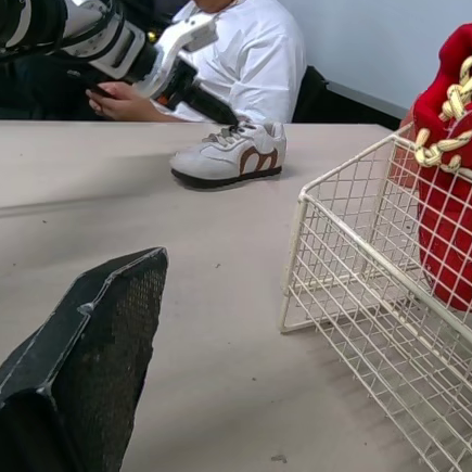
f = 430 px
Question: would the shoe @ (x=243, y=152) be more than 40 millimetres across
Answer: Yes.

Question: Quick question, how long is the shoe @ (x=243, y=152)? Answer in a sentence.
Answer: It comes to about 142 millimetres.

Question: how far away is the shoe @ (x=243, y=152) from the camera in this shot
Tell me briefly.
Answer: Approximately 489 millimetres.

